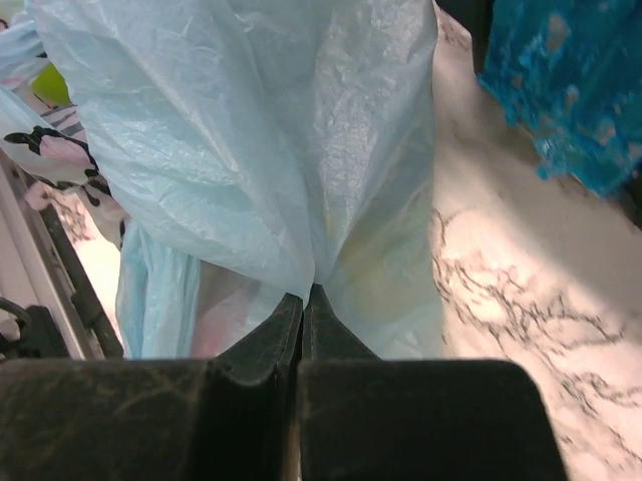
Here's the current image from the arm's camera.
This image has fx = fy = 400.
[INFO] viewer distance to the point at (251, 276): 5.0 in.
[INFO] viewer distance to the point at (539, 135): 5.5 in.
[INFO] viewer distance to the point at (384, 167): 6.2 in.
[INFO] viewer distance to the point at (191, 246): 4.9 in.
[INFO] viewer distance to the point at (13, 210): 13.9 in.
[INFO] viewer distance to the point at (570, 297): 7.4 in.
